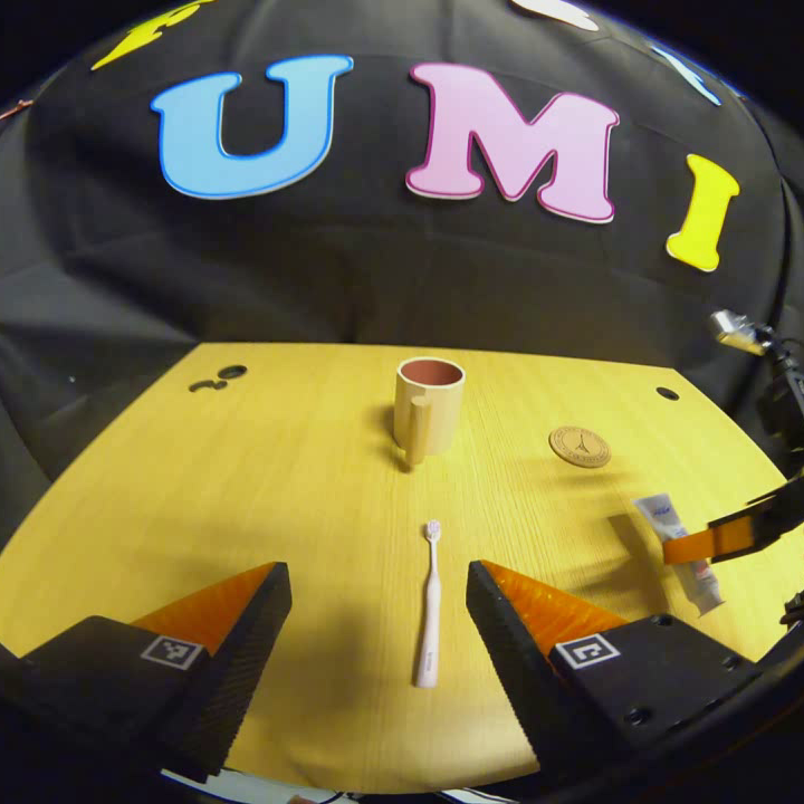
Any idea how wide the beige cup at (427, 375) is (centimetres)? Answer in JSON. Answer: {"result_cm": 7.3}
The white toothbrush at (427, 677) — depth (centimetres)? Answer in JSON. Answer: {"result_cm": 17.9}
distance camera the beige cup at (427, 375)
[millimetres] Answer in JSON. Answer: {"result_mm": 438}
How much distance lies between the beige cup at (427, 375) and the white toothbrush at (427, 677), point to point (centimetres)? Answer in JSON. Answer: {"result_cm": 36.7}
